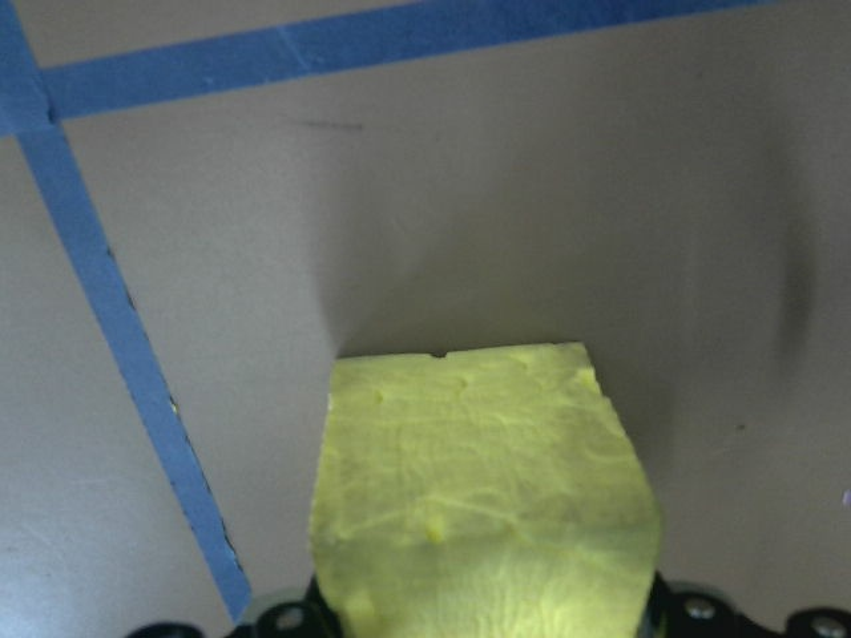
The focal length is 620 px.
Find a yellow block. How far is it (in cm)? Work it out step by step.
Position in the image: (486, 508)
Opposite edges: (315, 491), (649, 491)
Apparent span = 649 - 315 = 334 px
Physical span: about 5.8 cm
Depth = focal length * physical span / apparent span = 620 * 5.8 / 334 = 10.8 cm
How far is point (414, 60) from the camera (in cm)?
12.3
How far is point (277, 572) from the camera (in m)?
0.191
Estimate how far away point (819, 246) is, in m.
0.143
